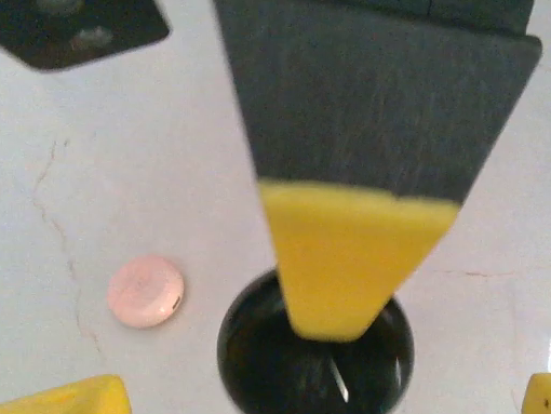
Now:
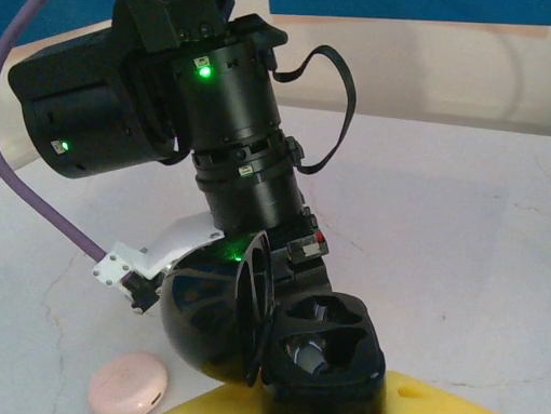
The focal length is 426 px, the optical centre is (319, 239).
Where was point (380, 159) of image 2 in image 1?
hidden
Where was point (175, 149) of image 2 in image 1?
moved
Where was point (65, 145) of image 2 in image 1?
moved
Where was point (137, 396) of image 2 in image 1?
[158, 301]
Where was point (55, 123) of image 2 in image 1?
moved
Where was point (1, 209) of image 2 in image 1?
out of view
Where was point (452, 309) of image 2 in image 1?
hidden
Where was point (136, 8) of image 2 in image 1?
moved
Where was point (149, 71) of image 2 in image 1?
out of view
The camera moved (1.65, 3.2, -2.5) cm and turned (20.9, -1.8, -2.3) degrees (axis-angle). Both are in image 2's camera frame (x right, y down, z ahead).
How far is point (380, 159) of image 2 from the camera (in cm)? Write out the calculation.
Match in image 1: hidden, so can't triangulate
Depth by eye: about 54.0 cm
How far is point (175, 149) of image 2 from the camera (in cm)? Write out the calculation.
Match in image 1: it moved, so can't triangulate
Depth by eye: about 24.4 cm
